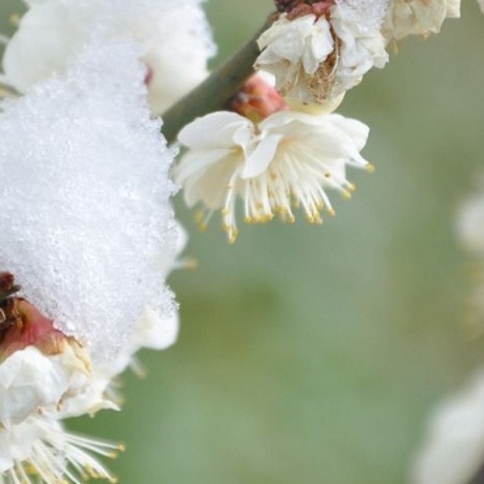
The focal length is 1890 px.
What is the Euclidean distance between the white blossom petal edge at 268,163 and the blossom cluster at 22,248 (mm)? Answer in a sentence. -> From the white blossom petal edge at 268,163 to the blossom cluster at 22,248 it is 31 millimeters.
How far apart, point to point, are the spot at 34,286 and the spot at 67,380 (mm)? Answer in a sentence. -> As the crow flies, the spot at 34,286 to the spot at 67,380 is 11 millimeters.
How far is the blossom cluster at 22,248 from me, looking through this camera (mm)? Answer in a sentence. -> The image puts the blossom cluster at 22,248 at a depth of 212 millimeters.
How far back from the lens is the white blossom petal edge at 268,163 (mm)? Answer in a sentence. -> The estimated depth of the white blossom petal edge at 268,163 from the camera is 221 millimeters.
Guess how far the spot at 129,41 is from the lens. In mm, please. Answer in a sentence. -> The depth of the spot at 129,41 is 232 millimeters.
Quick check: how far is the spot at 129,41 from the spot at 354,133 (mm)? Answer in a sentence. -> From the spot at 129,41 to the spot at 354,133 it is 31 millimeters.
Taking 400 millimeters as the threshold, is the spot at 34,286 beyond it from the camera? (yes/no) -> No
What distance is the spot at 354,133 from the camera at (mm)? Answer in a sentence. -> Seen from the camera, the spot at 354,133 lies at a depth of 222 millimeters.
